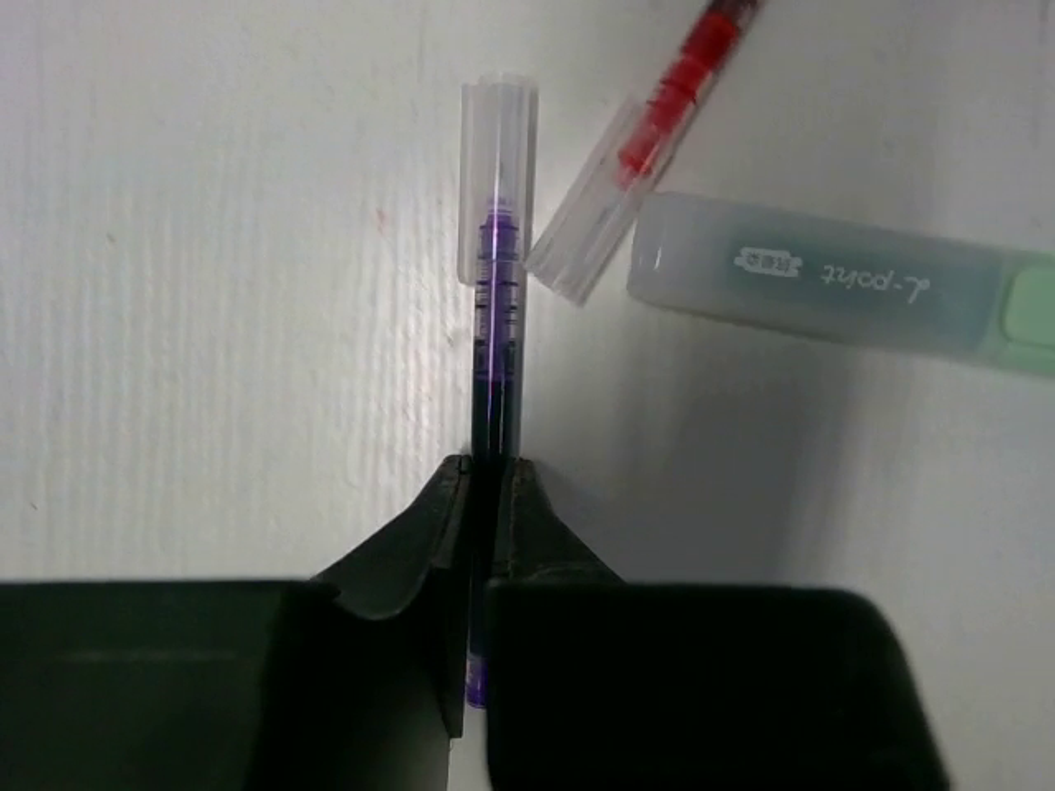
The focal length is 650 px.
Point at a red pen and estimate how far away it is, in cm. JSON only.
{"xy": [595, 215], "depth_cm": 14.3}
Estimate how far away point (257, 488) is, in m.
0.156
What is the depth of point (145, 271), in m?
0.154
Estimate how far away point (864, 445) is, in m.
0.142
